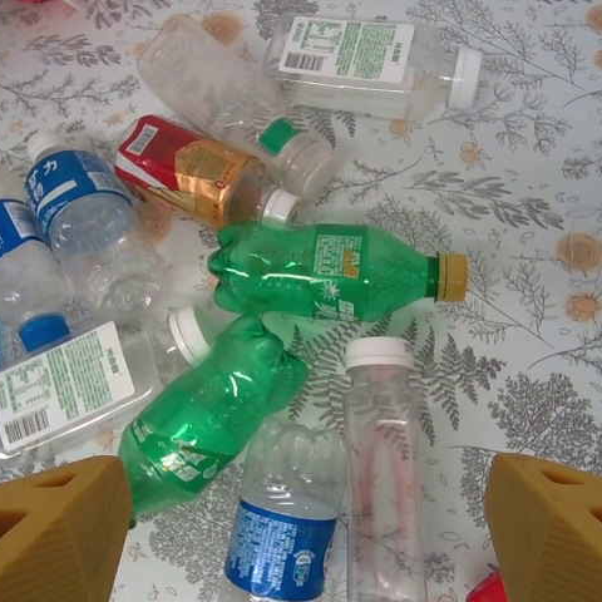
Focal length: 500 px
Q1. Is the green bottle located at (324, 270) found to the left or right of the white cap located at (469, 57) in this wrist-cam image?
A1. left

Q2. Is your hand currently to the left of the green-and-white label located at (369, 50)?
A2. Yes.

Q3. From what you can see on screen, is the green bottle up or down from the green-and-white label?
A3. down

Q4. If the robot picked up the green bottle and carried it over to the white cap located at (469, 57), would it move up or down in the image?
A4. up

